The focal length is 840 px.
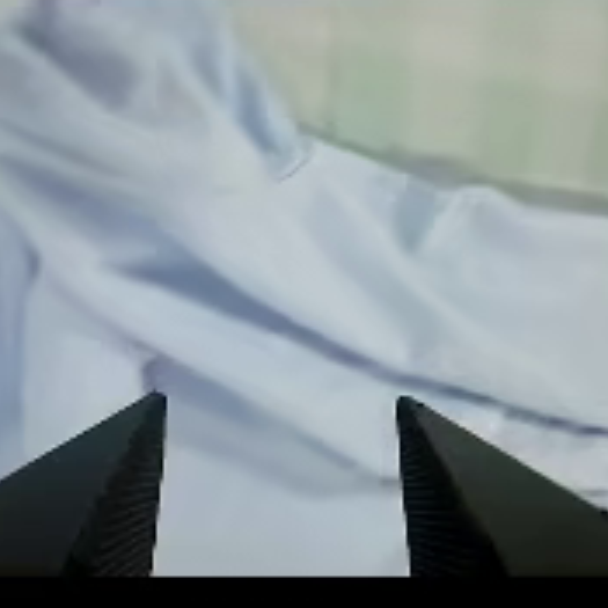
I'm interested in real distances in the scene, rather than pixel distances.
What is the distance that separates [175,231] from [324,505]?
14.0cm

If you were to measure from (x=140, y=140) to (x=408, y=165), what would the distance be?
0.119 m

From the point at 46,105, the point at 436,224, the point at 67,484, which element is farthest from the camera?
the point at 436,224

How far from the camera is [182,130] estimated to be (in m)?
0.288

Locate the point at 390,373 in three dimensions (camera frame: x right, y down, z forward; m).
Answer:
(0.038, 0.030, 0.362)

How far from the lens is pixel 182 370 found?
0.305 metres

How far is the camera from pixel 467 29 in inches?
13.98

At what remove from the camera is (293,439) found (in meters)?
0.340

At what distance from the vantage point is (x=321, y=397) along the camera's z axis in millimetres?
343

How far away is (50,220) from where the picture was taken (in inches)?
10.54

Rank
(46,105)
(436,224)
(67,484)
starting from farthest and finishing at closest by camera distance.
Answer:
(436,224)
(46,105)
(67,484)

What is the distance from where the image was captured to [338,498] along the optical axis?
36.1 cm

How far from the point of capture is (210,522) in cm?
32.6

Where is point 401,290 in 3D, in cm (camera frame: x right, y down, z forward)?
(4.1, -0.6, 35.6)

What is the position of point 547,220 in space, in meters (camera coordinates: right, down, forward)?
(0.116, -0.040, 0.399)

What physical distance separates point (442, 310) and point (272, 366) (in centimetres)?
8.9

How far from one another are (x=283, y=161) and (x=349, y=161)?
0.031 meters

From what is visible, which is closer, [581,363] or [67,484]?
[67,484]

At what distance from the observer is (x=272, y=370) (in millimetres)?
327

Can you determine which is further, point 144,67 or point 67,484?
point 144,67

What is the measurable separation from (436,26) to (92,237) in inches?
6.72

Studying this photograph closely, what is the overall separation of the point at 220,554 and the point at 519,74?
0.245 m

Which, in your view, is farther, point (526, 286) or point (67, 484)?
point (526, 286)
